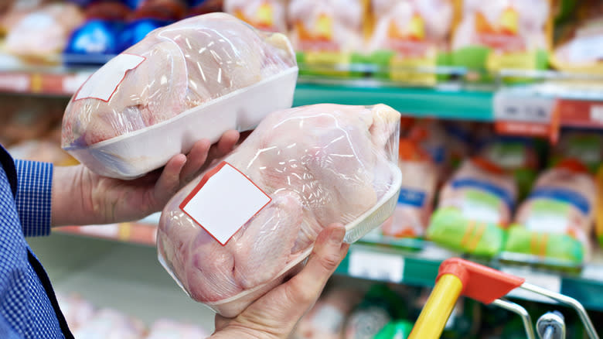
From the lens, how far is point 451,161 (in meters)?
1.50

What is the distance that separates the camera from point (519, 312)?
64 cm

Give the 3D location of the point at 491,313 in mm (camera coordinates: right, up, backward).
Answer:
(527, -401, -1424)

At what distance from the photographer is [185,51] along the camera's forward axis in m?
0.67

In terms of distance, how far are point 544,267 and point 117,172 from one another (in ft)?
3.07

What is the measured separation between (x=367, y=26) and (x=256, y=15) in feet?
1.04

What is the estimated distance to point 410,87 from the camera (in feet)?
4.19

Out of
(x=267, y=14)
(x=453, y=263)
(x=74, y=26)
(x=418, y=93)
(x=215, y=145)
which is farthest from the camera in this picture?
(x=74, y=26)

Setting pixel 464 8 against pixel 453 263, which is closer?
pixel 453 263

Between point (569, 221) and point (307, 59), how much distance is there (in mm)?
760

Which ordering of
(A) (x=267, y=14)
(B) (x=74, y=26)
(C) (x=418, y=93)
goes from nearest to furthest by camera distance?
(C) (x=418, y=93), (A) (x=267, y=14), (B) (x=74, y=26)

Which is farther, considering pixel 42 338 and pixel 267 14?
pixel 267 14

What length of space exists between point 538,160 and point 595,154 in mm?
141

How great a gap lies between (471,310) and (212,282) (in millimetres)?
1036

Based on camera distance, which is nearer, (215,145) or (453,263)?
(453,263)

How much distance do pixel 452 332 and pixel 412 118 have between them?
0.64 meters

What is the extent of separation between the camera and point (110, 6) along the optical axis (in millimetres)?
1718

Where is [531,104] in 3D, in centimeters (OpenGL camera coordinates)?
(49, 14, -109)

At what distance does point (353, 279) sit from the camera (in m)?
1.70

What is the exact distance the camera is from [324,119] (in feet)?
2.11

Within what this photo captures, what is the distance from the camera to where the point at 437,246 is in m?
1.25

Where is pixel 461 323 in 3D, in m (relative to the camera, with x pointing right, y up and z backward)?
(0.43, -0.41, -1.38)

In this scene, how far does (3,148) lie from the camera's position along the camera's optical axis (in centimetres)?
65
